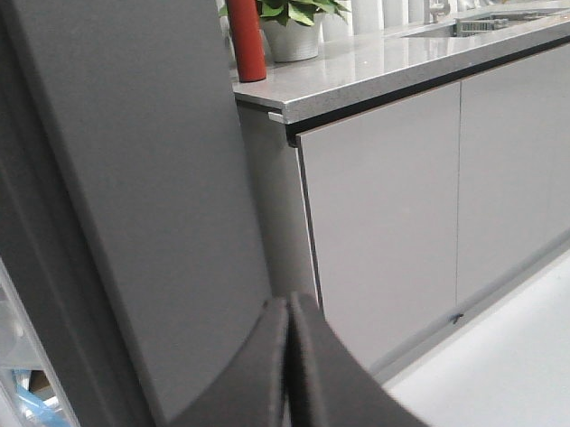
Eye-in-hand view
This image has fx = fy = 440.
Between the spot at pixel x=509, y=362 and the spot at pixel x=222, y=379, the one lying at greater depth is the spot at pixel x=509, y=362.
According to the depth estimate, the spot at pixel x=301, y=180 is 88.1 cm from the camera.
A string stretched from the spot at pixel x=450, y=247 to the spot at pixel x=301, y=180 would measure 60.8 cm.
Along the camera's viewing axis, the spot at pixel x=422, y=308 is 126.4 cm out.
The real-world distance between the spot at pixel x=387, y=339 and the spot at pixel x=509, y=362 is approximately 30.5 cm.
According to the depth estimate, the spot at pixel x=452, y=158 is 115.0 cm from the camera.
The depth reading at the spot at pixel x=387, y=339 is 120.1 cm.
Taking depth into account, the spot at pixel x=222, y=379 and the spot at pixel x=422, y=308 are 127.8 cm apart.
